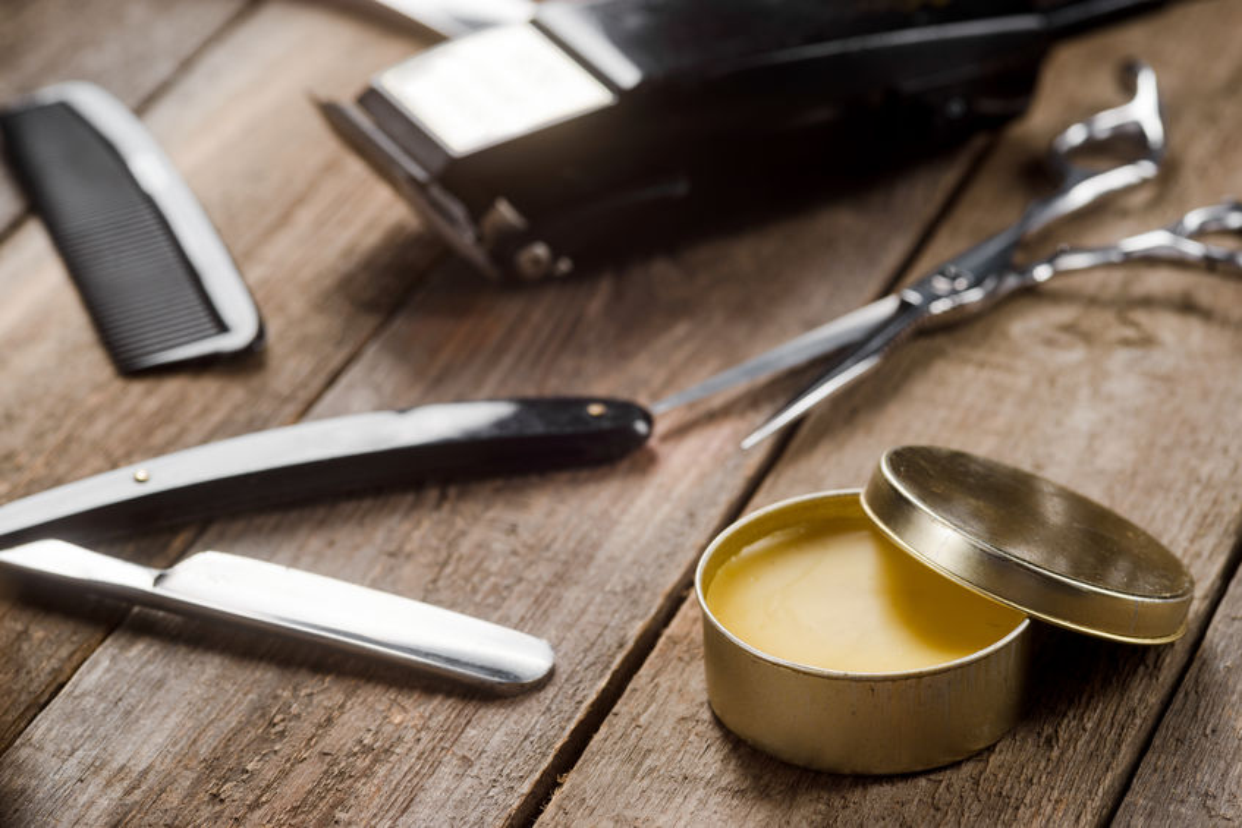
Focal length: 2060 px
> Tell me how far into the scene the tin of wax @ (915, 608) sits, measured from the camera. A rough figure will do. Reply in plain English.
39 cm or so.
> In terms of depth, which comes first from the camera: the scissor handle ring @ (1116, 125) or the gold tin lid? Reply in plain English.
The gold tin lid.
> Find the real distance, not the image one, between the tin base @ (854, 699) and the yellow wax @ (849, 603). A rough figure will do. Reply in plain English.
I get 3 cm.
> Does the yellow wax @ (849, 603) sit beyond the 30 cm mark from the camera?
yes
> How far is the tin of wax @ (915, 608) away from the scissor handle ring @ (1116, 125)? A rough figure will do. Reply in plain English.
About 21 cm, straight-line.
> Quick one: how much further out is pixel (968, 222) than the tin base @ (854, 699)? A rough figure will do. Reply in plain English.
by 17 cm
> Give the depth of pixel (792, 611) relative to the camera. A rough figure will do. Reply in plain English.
About 39 cm.
